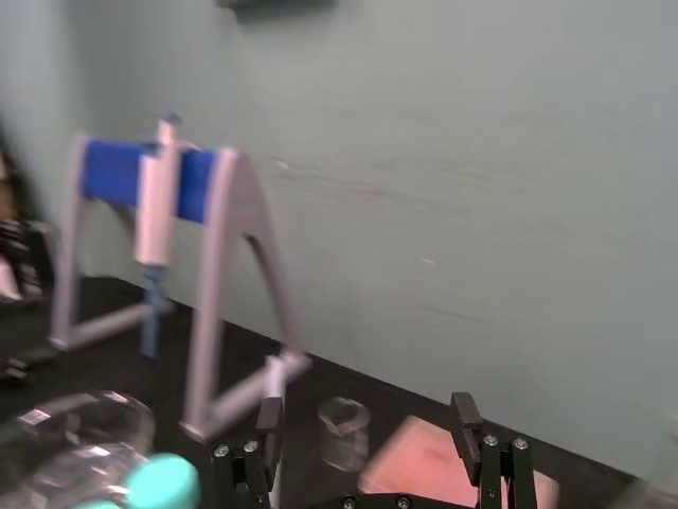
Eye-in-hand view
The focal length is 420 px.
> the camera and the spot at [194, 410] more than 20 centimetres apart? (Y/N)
Y
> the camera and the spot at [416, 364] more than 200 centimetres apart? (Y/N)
N
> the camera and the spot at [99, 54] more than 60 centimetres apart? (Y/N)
Y
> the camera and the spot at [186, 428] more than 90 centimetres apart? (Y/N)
N
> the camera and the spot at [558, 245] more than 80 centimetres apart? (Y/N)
N
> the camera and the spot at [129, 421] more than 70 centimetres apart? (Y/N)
N
